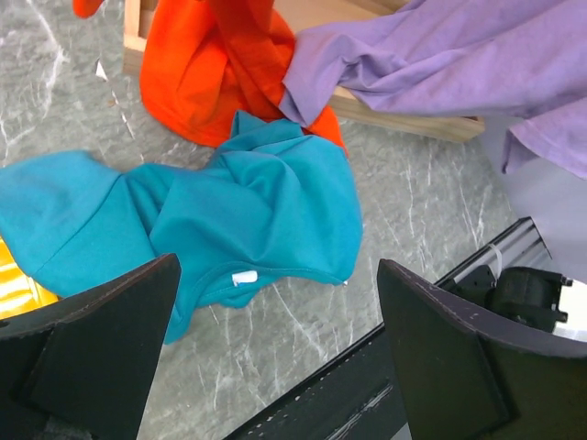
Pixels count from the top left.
the teal cloth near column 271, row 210 L/R of the gripper: left
forward gripper travel left to the teal cloth: 0.158 meters
